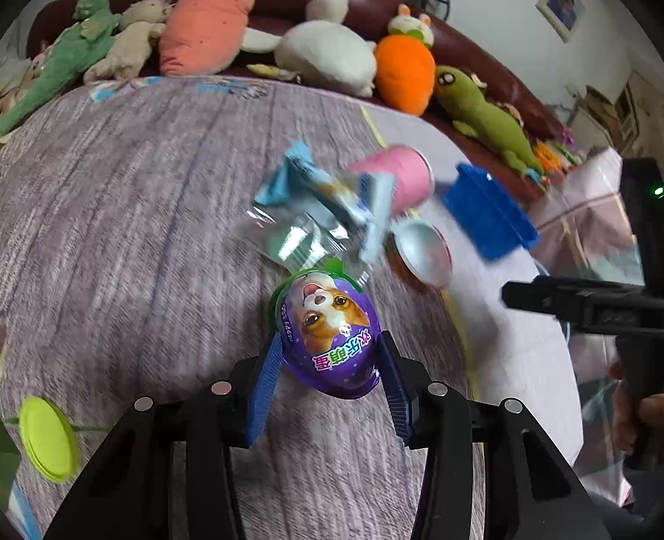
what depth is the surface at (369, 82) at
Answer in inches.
22.7 in
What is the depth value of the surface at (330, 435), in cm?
13.8 cm
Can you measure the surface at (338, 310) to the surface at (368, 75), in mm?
667 mm
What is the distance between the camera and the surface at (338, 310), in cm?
10.9 cm
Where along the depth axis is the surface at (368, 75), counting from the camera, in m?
0.535 m
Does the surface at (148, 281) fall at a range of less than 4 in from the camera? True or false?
False
